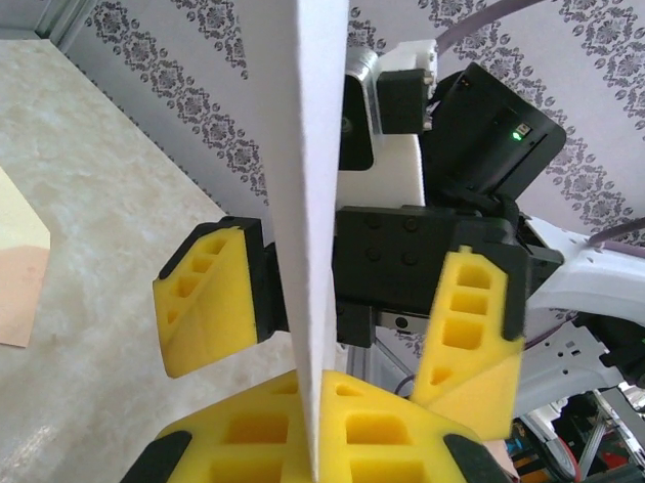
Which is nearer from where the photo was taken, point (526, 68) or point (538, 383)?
point (538, 383)

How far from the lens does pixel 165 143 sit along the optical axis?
2.375 feet

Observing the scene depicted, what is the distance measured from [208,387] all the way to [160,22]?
572 mm

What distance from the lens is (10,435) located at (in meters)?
0.284

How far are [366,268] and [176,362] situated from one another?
0.287 feet

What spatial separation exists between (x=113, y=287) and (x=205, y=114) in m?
0.382

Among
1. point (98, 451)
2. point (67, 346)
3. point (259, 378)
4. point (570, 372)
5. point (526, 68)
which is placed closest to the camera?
point (98, 451)

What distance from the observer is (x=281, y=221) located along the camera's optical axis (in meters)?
0.057

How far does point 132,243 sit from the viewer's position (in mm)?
490

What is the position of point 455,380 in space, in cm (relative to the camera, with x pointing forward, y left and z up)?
(10.5, -3.4, -3.6)

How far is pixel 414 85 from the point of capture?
13.9cm

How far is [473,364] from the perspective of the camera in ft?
0.352

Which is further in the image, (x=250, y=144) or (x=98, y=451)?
(x=250, y=144)

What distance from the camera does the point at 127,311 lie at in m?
0.423

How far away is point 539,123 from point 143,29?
2.185 feet

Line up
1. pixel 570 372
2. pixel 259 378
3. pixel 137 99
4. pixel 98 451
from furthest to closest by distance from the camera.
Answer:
pixel 137 99
pixel 259 378
pixel 570 372
pixel 98 451

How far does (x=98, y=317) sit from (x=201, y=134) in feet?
1.361

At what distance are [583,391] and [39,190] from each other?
2.020 ft

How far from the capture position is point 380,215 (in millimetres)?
168

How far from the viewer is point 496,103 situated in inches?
7.97

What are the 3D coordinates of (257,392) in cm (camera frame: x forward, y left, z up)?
(7.8, 1.3, -3.0)

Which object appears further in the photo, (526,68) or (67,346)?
(526,68)

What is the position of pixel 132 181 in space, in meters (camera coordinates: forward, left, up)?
(0.561, 0.268, 0.085)
